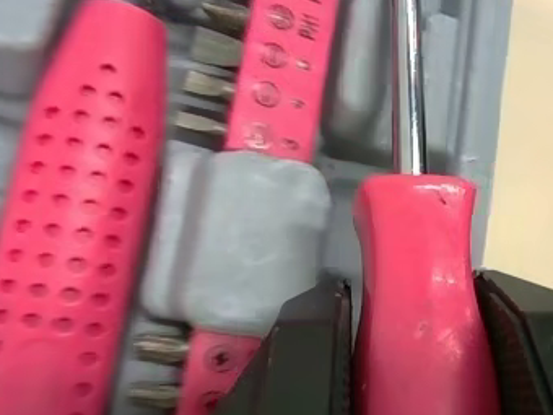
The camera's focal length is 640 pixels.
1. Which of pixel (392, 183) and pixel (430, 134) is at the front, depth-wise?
pixel (392, 183)
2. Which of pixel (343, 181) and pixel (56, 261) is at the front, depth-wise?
pixel (56, 261)
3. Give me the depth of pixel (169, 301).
~106 mm
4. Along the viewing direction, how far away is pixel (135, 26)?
~114 mm
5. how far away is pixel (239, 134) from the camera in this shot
~114 mm
